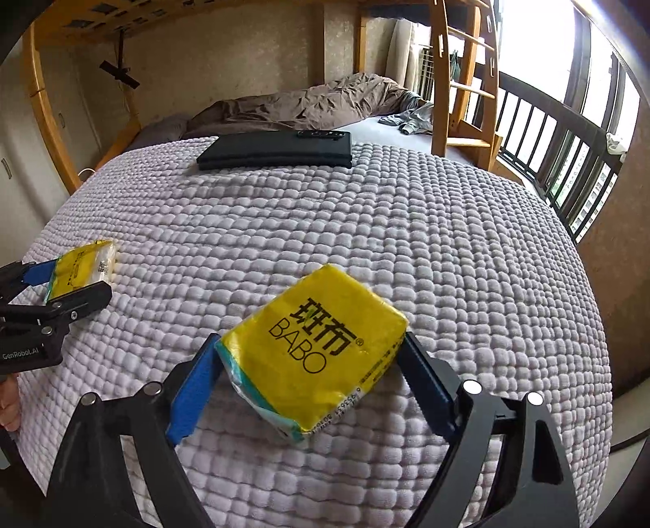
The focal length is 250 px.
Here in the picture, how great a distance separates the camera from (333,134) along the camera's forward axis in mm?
240

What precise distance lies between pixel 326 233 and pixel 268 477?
14.7cm

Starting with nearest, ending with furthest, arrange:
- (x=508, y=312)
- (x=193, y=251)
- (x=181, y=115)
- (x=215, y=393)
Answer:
(x=215, y=393), (x=508, y=312), (x=193, y=251), (x=181, y=115)

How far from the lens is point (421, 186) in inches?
8.05

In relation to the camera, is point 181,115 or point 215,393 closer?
point 215,393

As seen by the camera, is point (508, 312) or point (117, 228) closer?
point (508, 312)

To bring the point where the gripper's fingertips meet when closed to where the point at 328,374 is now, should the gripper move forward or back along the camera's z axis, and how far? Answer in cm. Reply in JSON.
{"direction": "back", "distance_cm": 3.6}

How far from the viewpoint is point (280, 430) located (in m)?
0.09

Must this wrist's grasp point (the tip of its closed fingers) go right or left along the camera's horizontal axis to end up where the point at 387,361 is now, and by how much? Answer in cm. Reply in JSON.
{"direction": "right", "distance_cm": 3.2}

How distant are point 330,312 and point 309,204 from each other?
0.10 metres

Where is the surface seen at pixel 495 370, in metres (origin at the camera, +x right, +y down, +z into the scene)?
(0.102, 0.054, 0.105)

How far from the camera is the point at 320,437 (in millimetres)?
94

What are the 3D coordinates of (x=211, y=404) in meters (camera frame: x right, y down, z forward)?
(-0.049, 0.063, 0.102)

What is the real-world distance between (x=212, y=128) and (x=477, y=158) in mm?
1507

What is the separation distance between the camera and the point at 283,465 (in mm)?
86

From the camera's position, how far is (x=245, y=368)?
0.316ft

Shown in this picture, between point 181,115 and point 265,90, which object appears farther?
point 265,90

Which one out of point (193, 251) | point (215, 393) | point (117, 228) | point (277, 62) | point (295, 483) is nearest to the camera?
point (295, 483)

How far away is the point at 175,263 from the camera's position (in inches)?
6.09

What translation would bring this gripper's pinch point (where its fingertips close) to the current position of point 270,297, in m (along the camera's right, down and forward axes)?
(-0.024, -0.024, 0.007)

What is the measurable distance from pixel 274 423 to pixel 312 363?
2.9cm

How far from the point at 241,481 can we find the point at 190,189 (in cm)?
22.7

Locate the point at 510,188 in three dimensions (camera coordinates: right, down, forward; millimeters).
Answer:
(234, -101, 215)

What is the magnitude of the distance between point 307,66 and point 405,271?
2.50 meters

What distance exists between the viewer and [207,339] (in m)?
0.10

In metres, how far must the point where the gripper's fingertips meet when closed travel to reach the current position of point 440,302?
0.08

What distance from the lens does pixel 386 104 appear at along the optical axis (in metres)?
1.44
